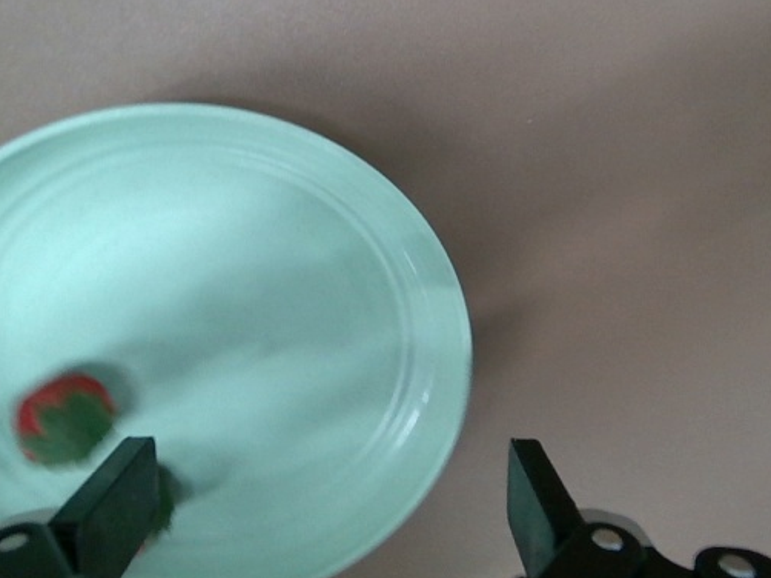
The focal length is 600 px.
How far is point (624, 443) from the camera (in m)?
0.28
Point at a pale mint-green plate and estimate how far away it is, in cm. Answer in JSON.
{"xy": [208, 257], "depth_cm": 21.2}
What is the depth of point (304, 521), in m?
0.24
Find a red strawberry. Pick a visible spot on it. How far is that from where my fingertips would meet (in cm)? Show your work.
Where the fingertips would meet: pixel (334, 451), depth ≈ 16.4 cm
Red strawberry: pixel (65, 418), depth ≈ 20.6 cm
Forward = object depth − fingertip depth = 20.6 − 16.4 = 4.2 cm
Right of the fingertips ≈ -9.7 cm
Down from the fingertips ≈ 0.5 cm
Distance = √(forward² + right² + down²) = √(4.2² + (-9.7)² + 0.5²) = 10.6 cm
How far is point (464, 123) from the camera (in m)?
0.22
